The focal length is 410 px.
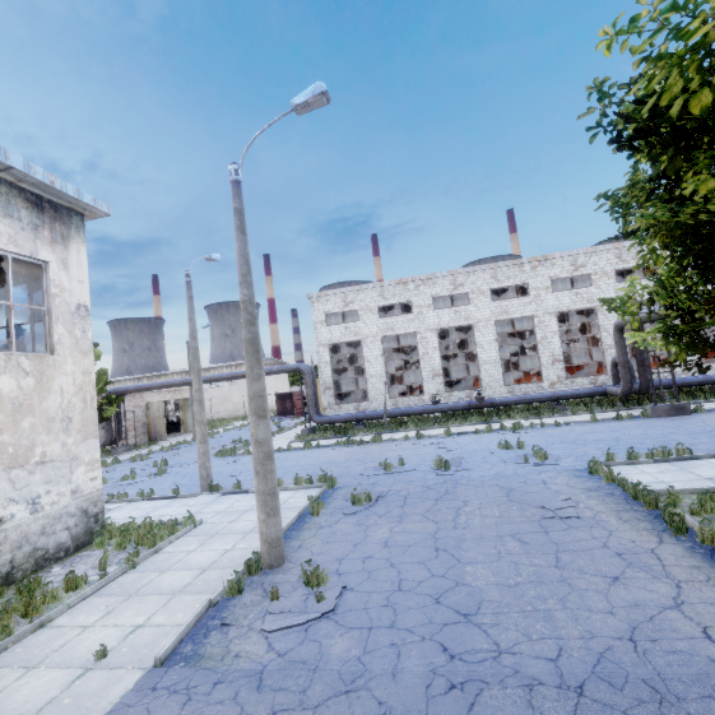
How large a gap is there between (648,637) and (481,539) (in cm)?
371

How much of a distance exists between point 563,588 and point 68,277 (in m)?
14.3

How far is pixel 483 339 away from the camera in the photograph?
31695 millimetres

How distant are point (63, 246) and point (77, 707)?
445 inches

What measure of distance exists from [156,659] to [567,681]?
546cm

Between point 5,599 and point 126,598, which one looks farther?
point 5,599

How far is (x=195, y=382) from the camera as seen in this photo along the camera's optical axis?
648 inches

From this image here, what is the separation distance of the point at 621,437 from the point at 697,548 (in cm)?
1066

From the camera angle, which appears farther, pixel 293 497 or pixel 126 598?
pixel 293 497

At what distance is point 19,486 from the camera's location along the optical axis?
10.1 meters

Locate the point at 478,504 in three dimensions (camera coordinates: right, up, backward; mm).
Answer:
(3273, -3928, -11059)

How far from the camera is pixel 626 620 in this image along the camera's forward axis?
5674mm

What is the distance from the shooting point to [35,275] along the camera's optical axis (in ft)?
41.9

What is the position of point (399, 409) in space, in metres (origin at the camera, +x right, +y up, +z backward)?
(2.98, -3.61, -28.57)

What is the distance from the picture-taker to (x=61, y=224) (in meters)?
12.0

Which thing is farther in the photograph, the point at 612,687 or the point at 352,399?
the point at 352,399

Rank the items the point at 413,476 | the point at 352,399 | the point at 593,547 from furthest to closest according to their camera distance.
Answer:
1. the point at 352,399
2. the point at 413,476
3. the point at 593,547

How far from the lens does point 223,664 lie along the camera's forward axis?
5881mm

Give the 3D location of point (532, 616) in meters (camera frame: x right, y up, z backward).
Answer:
(2.55, -3.76, -6.03)

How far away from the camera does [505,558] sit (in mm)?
7845

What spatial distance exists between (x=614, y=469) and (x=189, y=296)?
1648cm

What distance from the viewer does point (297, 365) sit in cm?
3011

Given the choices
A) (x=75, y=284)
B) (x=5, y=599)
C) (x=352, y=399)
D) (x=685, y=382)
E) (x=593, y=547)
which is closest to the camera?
(x=593, y=547)
